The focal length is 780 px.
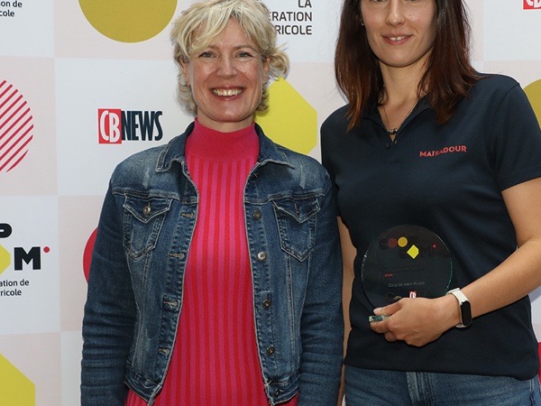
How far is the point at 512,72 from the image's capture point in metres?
2.37

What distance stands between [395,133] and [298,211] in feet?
0.97

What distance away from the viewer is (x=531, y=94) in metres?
2.35

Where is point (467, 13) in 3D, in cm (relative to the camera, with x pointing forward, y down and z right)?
(233, -57, 59)

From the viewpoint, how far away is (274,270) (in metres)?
1.81

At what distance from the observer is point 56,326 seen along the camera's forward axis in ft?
7.94

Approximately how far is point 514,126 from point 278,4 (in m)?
1.02

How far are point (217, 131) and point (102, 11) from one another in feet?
2.39

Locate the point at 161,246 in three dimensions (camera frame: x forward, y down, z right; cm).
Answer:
(183, 10, -25)

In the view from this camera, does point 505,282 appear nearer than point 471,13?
Yes

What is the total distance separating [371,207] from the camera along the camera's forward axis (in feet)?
5.95

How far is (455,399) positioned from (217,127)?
0.85m

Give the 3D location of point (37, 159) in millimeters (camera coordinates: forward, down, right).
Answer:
(2389, -131, -693)

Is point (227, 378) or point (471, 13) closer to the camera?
point (227, 378)

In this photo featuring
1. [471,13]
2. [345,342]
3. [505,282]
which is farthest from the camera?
[471,13]

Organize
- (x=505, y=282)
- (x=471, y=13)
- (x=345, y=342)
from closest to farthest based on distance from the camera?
(x=505, y=282), (x=345, y=342), (x=471, y=13)

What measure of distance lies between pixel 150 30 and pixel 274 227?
0.91 m

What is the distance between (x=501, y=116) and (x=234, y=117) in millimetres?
620

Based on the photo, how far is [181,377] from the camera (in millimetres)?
1829

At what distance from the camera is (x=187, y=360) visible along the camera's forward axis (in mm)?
1821

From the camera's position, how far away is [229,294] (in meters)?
1.81

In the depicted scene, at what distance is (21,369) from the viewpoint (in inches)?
94.5

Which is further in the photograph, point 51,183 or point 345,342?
point 51,183
